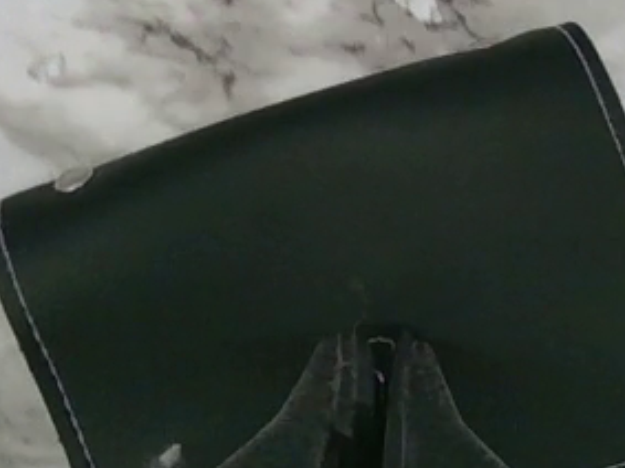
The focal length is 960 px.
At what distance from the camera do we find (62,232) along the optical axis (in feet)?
0.53

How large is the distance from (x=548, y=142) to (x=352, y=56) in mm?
39

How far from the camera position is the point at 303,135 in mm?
159

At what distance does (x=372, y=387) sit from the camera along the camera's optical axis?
0.12 m

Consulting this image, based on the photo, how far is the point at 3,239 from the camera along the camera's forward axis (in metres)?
0.16

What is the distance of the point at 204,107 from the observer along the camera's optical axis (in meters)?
0.17

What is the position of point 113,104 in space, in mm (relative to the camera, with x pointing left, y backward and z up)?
(34, -172, 23)

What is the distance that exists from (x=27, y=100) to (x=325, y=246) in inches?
2.32

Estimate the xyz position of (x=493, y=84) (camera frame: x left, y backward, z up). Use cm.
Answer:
(-3.0, -15.8, 2.5)

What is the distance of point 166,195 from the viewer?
0.16m

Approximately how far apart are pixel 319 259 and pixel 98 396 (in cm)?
4.2

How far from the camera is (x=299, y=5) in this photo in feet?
0.57

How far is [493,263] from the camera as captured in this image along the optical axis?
157mm

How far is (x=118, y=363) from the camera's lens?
0.16 metres

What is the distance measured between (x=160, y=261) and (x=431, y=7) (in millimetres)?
66

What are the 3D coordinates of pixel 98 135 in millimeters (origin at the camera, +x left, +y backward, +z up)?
(37, -172, 17)

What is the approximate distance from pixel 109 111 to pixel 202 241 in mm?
31
